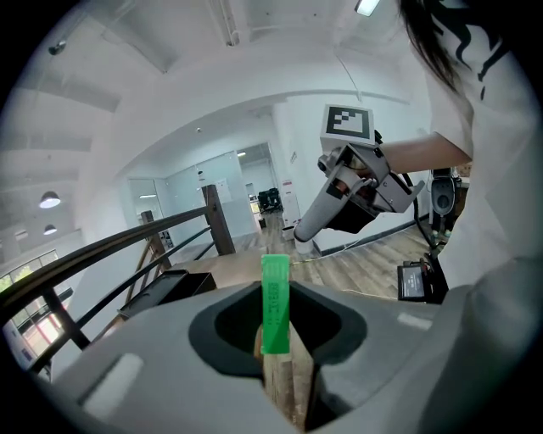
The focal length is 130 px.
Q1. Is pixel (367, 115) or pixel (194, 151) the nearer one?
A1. pixel (367, 115)

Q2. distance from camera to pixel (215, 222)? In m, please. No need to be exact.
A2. roughly 1.5 m

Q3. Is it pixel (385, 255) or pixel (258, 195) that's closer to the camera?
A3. pixel (385, 255)

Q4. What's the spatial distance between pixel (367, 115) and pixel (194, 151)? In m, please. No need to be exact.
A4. roughly 3.9 m

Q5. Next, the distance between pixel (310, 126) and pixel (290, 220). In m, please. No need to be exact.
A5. roughly 2.0 m

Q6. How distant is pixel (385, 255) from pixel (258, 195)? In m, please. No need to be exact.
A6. roughly 4.3 m

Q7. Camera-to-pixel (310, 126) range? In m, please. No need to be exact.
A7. roughly 1.3 m

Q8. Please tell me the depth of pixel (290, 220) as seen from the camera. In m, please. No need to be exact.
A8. roughly 2.9 m

